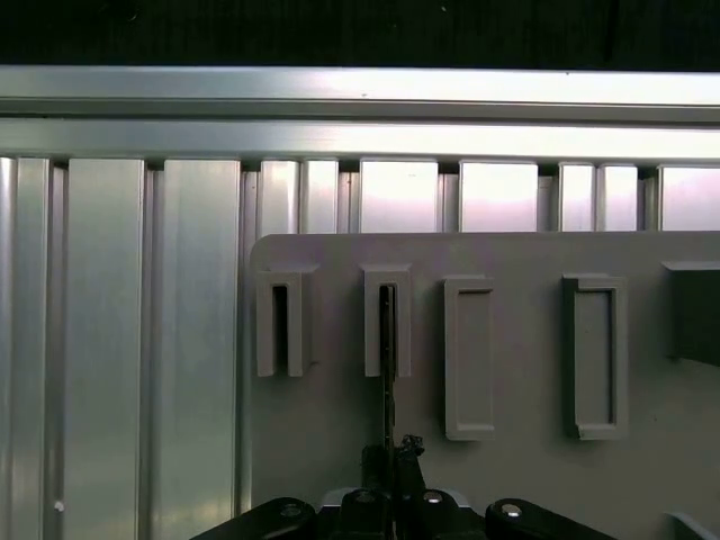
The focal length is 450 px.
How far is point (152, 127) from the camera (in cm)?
17.8
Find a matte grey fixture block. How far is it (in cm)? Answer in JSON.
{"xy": [593, 298], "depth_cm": 16.0}
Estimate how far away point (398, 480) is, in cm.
13.2
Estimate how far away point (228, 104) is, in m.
0.178
